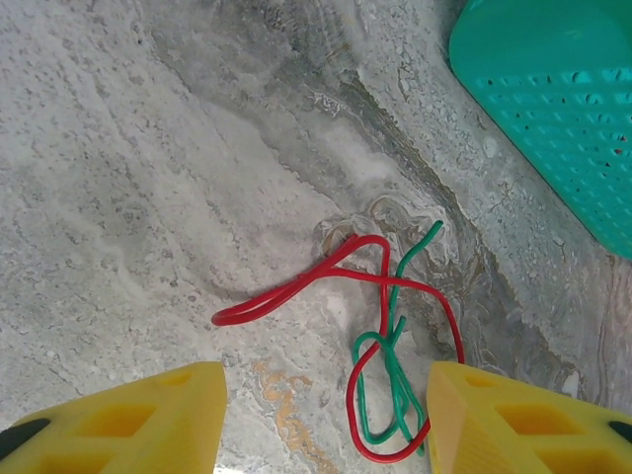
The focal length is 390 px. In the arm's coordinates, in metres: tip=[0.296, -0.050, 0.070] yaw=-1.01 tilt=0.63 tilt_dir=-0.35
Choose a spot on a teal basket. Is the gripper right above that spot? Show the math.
Teal basket: pixel (545, 64)
Going straight down, the gripper lands at: (248, 323)
Error right in the image ≈ 0.087 m
Error up in the image ≈ 0.091 m
Image right, in the arm's axes = (cos(yaw), sin(yaw)) = (cos(-1.01), sin(-1.01)) = (0.532, -0.847)
Image up, in the arm's axes = (-sin(yaw), cos(yaw)) = (0.847, 0.532)
Move = error right × image right + error up × image up = 0.087 × (0.532, -0.847) + 0.091 × (0.847, 0.532) = (0.123, -0.025) m
Goal = tip + move = (0.296, -0.050) + (0.123, -0.025) = (0.419, -0.075) m
Distance to move = √(0.123² + (-0.025)²) = 0.126 m
Lined up (within 0.02 m)? 0.126 ≥ 0.02, so no
